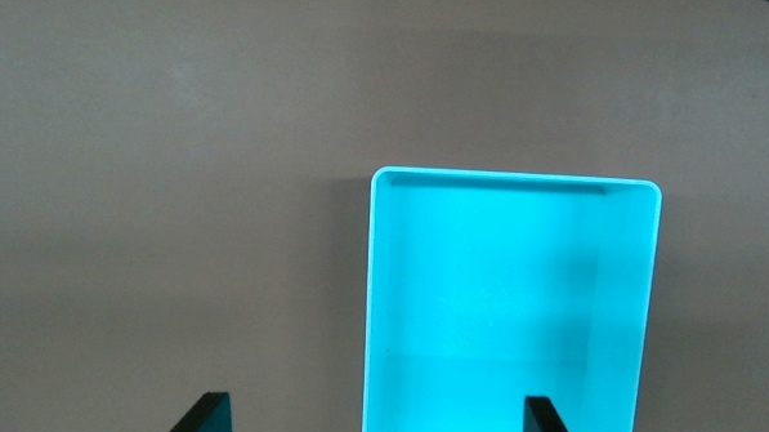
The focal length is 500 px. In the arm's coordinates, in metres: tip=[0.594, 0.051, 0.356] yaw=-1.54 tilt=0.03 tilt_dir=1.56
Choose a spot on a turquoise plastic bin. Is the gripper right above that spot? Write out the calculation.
Turquoise plastic bin: pixel (508, 288)
Where the gripper would land: (410, 243)
Offset right in the image ~ 0.103 m
Offset up in the image ~ -0.047 m
Image right, in the arm's axes = (cos(yaw), sin(yaw)) = (cos(-1.54), sin(-1.54)) = (0.031, -1.000)
Image up, in the arm's axes = (-sin(yaw), cos(yaw)) = (1.000, 0.031)
Move = offset right * image right + offset up * image up = 0.103 * (0.031, -1.000) + (-0.047) * (1.000, 0.031) = (-0.044, -0.104) m
New position = tip + move = (0.594, 0.051) + (-0.044, -0.104) = (0.550, -0.053) m
Distance to move = sqrt((-0.044)**2 + (-0.104)**2) = 0.113 m
Lined up (within 0.02 m)? 0.113 >= 0.02, so no
